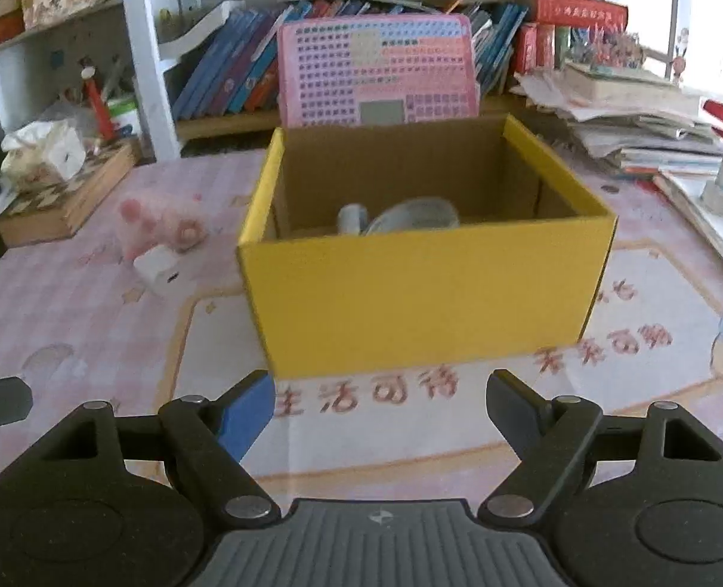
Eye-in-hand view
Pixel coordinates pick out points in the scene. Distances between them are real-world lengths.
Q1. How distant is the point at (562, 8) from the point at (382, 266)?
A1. 74.8 centimetres

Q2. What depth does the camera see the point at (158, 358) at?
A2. 34.5 centimetres

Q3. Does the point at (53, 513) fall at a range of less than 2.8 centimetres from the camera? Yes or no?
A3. no

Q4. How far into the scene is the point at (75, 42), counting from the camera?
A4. 77.6 centimetres

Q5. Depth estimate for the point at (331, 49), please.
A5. 63.7 centimetres

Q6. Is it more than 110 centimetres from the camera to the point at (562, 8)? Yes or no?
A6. no

